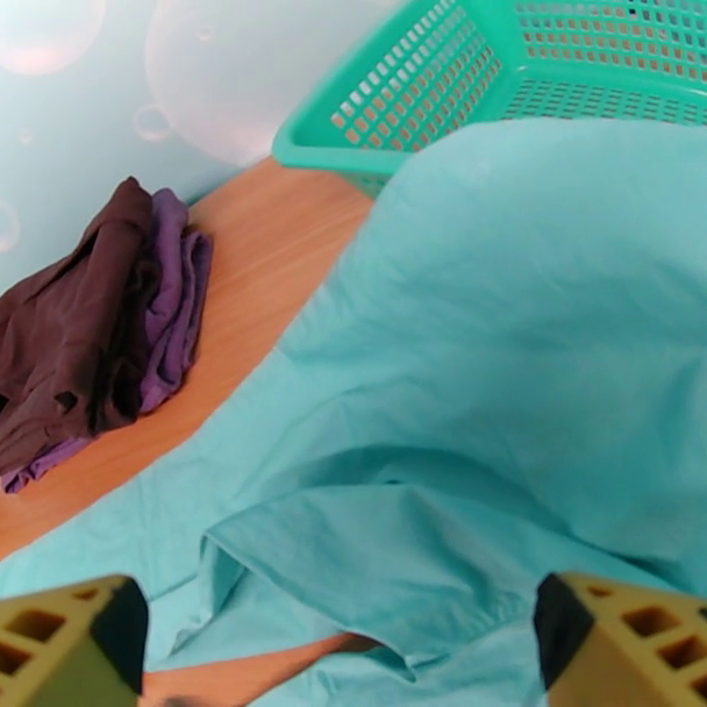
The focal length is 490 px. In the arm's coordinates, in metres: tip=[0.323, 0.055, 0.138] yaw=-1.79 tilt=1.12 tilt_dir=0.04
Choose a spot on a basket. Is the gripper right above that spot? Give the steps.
Basket: pixel (448, 64)
Where the gripper would land: (470, 617)
Gap right in the picture ≈ 0.053 m (measured parallel to the ground, though from here the point appears left of the landing spot)
Gap up in the picture ≈ 0.327 m
Picture right, in the arm's axes = (cos(yaw), sin(yaw)) = (cos(-1.79), sin(-1.79)) = (-0.217, -0.976)
Picture up, in the arm's axes = (-sin(yaw), cos(yaw)) = (0.976, -0.217)
Move = gap right × picture right + gap up × picture up = 0.053 × (-0.217, -0.976) + 0.327 × (0.976, -0.217) = (0.308, -0.123) m
Goal = tip + move = (0.323, 0.055) + (0.308, -0.123) = (0.631, -0.068) m
Distance to move = √(0.308² + (-0.123)²) = 0.332 m
Lined up (within 0.02 m)? 0.332 ≥ 0.02, so no
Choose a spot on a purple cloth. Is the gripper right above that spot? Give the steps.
Purple cloth: pixel (173, 315)
Where the gripper would land: (470, 617)
Gap right in the picture ≈ -0.209 m
Gap up in the picture ≈ 0.228 m
Picture right, in the arm's axes = (cos(yaw), sin(yaw)) = (cos(-1.79), sin(-1.79)) = (-0.217, -0.976)
Picture up, in the arm's axes = (-sin(yaw), cos(yaw)) = (0.976, -0.217)
Move = gap right × picture right + gap up × picture up = -0.209 × (-0.217, -0.976) + 0.228 × (0.976, -0.217) = (0.268, 0.155) m
Goal = tip + move = (0.323, 0.055) + (0.268, 0.155) = (0.591, 0.210) m
Distance to move = √(0.268² + 0.155²) = 0.310 m
Lined up (within 0.02 m)? 0.310 ≥ 0.02, so no
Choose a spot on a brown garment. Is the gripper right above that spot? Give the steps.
Brown garment: pixel (66, 362)
Where the gripper would land: (470, 617)
Gap right in the picture ≈ -0.229 m
Gap up in the picture ≈ 0.152 m
Picture right, in the arm's axes = (cos(yaw), sin(yaw)) = (cos(-1.79), sin(-1.79)) = (-0.217, -0.976)
Picture up, in the arm's axes = (-sin(yaw), cos(yaw)) = (0.976, -0.217)
Move = gap right × picture right + gap up × picture up = -0.229 × (-0.217, -0.976) + 0.152 × (0.976, -0.217) = (0.198, 0.191) m
Goal = tip + move = (0.323, 0.055) + (0.198, 0.191) = (0.521, 0.246) m
Distance to move = √(0.198² + 0.191²) = 0.275 m
Lined up (within 0.02 m)? 0.275 ≥ 0.02, so no
